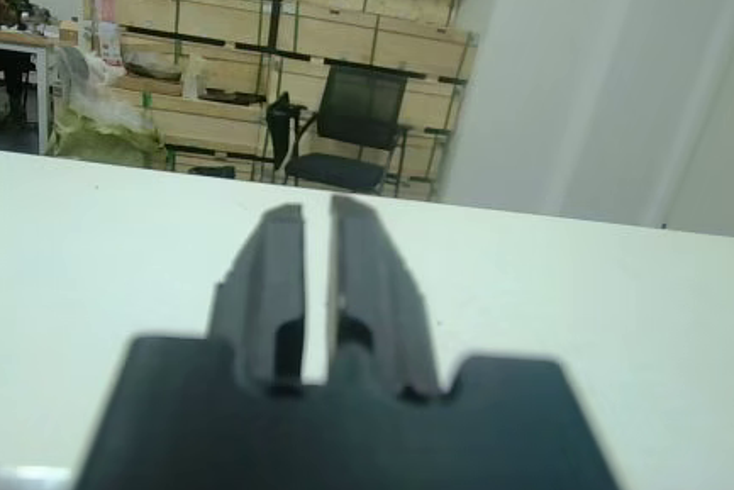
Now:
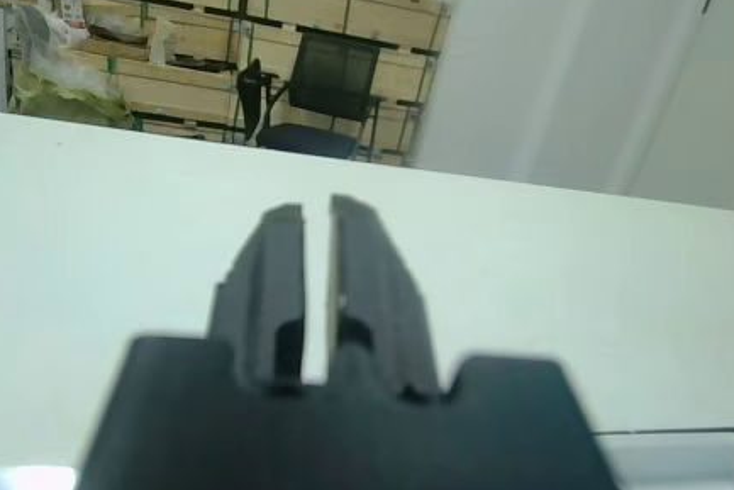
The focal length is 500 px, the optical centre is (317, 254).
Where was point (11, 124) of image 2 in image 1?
[47, 163]
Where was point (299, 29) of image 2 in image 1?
[327, 62]
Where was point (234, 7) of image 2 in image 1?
[264, 42]
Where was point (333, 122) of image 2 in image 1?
[360, 151]
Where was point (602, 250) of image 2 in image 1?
[643, 290]
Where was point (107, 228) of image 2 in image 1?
[140, 274]
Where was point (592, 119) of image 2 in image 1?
[626, 144]
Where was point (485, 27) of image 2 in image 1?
[513, 55]
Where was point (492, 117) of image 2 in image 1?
[522, 144]
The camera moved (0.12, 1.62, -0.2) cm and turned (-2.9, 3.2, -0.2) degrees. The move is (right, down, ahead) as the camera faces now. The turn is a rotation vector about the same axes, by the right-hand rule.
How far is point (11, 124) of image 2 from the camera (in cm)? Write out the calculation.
Match in image 1: (47, 163)
Lens distortion: small
Corrected for the turn = (47, 163) rotated by (2.9, -3.2, 0.2) degrees = (7, 132)
Parallax in y = 132 - 124 = 8 px, too small to triangulate
Depth ≈ 60.7 cm
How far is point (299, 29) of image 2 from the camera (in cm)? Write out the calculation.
Match in image 1: (327, 62)
Lens distortion: small
Corrected for the turn = (327, 62) rotated by (2.9, -3.2, 0.2) degrees = (300, 32)
Parallax in y = 32 - 29 = 3 px, too small to triangulate
Depth ≈ 291.8 cm
